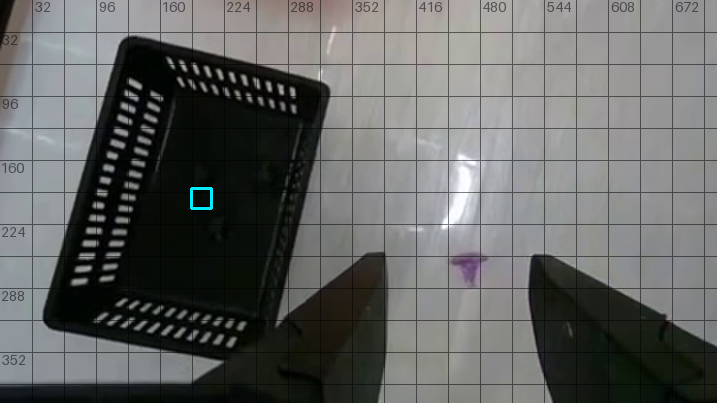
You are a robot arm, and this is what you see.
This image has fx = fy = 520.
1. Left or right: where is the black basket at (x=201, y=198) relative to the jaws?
Left!
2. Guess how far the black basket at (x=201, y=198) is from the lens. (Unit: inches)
13 inches.
